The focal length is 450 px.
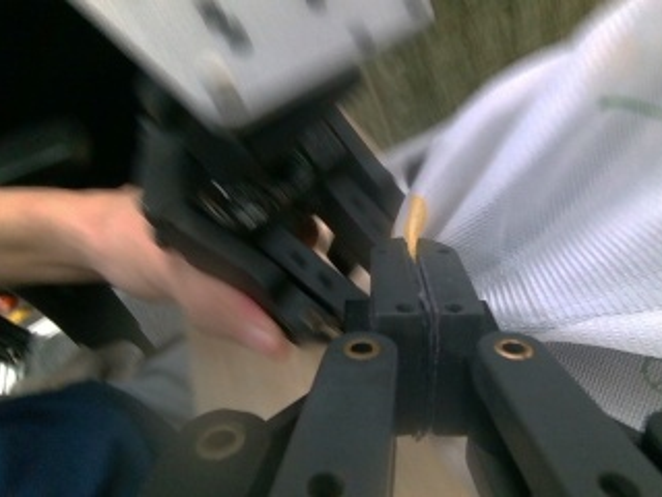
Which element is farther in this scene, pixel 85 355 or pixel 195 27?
pixel 85 355

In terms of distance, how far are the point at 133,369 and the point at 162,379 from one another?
6.08 inches

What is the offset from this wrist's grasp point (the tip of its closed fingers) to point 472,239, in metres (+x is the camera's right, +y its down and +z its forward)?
(0.026, -0.009, 0.026)

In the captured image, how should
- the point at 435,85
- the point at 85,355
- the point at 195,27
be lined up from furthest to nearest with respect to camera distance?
the point at 85,355, the point at 435,85, the point at 195,27

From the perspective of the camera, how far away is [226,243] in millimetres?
143

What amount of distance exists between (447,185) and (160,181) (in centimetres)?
8.9

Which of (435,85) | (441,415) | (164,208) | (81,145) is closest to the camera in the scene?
(441,415)

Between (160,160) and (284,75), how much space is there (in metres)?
0.050

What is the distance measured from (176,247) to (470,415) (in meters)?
0.108

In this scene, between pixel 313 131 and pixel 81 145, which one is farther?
pixel 81 145

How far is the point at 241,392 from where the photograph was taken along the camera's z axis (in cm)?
23.6

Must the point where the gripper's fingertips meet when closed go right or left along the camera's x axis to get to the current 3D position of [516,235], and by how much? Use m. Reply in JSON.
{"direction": "right", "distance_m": 0.039}

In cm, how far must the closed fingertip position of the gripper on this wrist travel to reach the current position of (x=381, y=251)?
0.8

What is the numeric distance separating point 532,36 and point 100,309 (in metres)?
0.488

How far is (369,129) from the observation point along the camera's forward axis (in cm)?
31.2

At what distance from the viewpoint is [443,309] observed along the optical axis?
0.261ft

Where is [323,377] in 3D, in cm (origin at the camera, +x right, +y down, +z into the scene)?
(-0.1, 1.9, 6.5)

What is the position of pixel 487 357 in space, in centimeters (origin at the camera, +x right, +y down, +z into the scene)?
(2.4, 1.7, 6.7)

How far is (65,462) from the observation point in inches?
11.29

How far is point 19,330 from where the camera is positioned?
4.589ft

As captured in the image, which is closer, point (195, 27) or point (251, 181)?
point (195, 27)

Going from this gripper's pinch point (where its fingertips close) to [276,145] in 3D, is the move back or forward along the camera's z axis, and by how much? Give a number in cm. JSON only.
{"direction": "forward", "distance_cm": 3.2}

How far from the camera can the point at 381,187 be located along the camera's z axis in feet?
0.524

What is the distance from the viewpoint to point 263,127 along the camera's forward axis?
5.45 inches

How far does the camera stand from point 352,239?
0.547 feet

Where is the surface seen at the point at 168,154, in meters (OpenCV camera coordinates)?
(-0.048, -0.028, 0.137)

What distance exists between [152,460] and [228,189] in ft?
0.755
